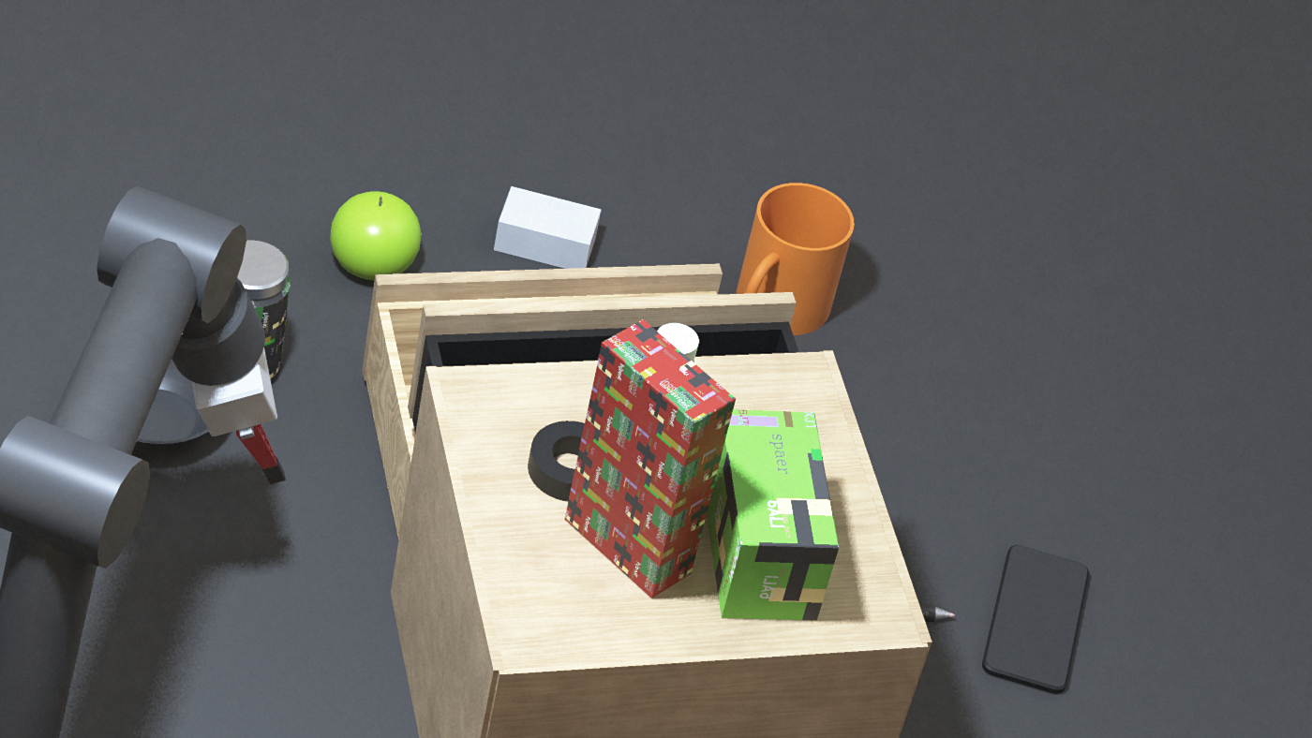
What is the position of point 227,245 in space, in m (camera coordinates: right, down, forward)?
(-0.297, -0.085, 2.225)

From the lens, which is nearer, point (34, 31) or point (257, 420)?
point (257, 420)

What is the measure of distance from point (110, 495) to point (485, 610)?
0.32 m

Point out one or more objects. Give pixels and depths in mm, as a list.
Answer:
- mug (798, 250): 2749 mm
- phone (1036, 619): 2621 mm

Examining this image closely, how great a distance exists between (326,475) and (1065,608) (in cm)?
61.4

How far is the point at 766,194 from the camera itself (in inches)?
109.83

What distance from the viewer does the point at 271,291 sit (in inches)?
102.06

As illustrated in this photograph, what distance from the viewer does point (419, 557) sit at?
2416mm

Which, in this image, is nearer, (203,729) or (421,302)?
(203,729)

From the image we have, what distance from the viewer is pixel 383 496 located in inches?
102.81

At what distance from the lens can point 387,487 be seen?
2.62 m

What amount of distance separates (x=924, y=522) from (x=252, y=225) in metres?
0.64

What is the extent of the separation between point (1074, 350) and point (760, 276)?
1.031ft

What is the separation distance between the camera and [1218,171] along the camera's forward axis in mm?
3074

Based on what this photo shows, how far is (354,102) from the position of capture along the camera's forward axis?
115.91 inches

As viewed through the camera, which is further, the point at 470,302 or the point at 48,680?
the point at 470,302

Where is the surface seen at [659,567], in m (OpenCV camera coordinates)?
(0.002, 0.137, 2.214)

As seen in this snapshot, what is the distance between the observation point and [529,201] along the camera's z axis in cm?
283.4
